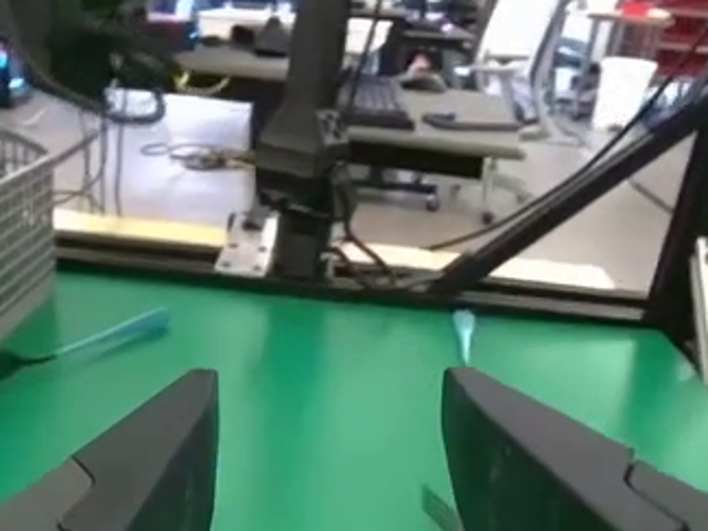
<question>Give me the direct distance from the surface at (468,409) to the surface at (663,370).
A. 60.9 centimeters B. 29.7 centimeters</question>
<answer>A</answer>
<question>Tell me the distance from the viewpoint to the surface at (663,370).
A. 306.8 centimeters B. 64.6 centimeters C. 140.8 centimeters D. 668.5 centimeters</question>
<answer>B</answer>
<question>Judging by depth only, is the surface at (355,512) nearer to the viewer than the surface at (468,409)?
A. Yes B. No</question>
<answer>B</answer>
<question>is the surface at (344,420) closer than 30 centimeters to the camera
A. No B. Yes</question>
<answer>A</answer>
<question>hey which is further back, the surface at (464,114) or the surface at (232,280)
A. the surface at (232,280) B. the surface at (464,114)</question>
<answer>B</answer>
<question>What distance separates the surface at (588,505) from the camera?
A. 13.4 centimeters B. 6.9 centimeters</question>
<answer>B</answer>
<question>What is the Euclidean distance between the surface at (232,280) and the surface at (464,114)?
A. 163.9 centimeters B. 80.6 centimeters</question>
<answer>B</answer>
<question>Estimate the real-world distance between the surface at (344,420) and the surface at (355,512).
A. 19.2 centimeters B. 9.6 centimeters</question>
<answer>B</answer>
